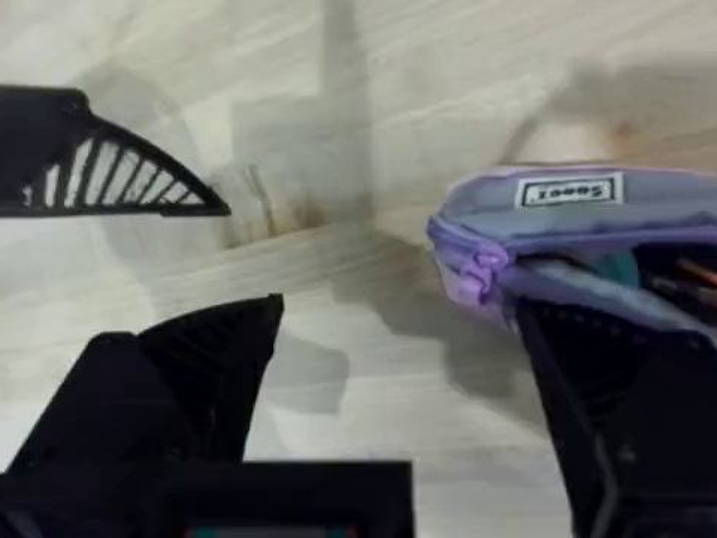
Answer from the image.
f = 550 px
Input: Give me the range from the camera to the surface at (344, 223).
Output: about 0.311m
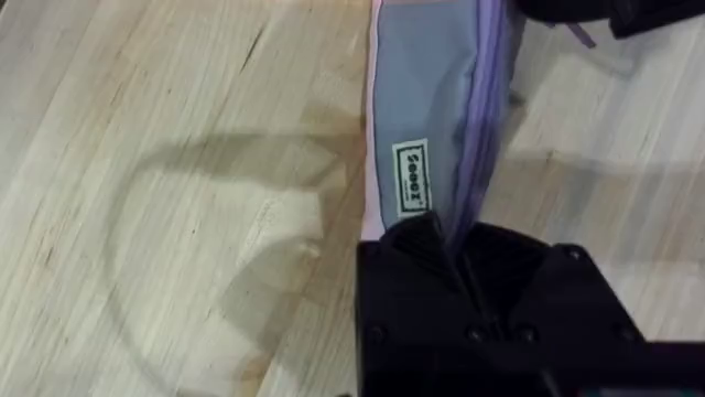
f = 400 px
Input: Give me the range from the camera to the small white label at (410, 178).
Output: about 0.197m
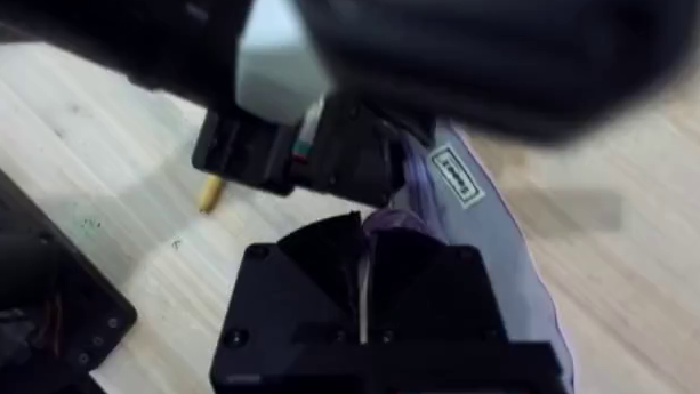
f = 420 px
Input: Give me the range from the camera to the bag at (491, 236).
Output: about 0.276m
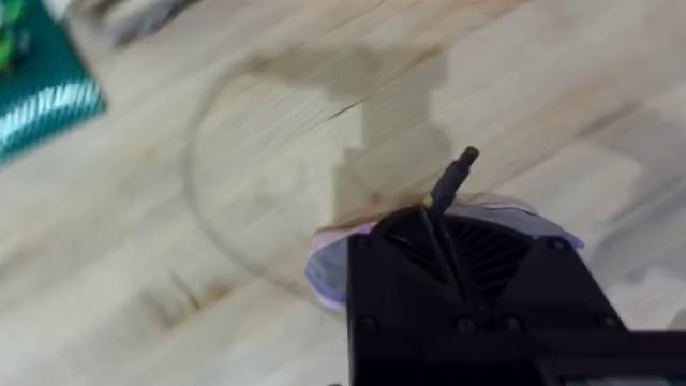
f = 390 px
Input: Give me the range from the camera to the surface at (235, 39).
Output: about 0.342m
